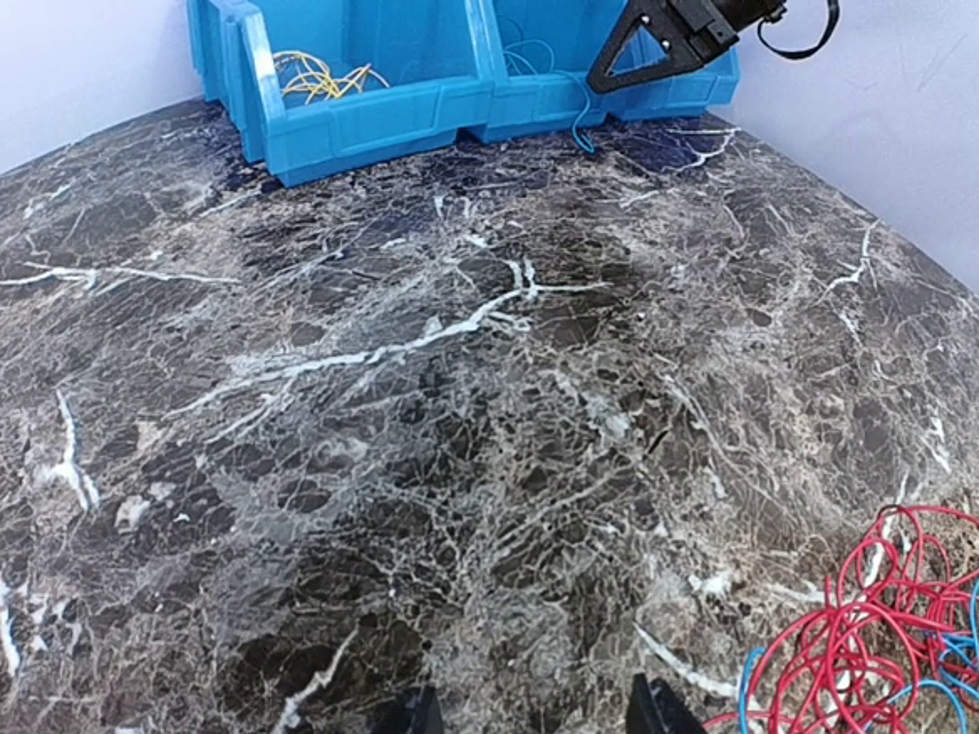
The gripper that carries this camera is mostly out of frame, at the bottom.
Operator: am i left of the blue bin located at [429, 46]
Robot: no
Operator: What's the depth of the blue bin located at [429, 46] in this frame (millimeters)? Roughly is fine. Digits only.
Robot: 348
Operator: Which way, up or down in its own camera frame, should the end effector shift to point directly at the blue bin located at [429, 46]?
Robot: up
